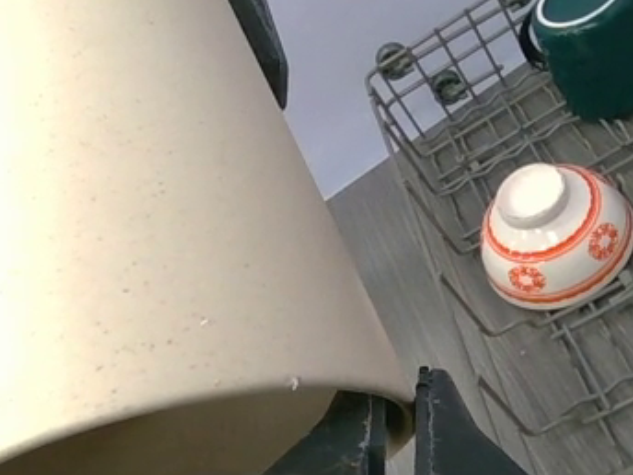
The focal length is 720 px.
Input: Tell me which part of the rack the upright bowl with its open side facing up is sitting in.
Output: The bowl is upside down, on the right.
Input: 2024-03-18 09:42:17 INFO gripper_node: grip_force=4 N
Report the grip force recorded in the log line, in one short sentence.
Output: The recorded grip force is 4 N.
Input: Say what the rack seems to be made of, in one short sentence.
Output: The rack seems to be made of metal wire.
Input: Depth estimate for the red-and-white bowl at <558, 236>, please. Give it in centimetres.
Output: 45.4 cm
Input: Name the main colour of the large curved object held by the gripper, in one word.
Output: Beige
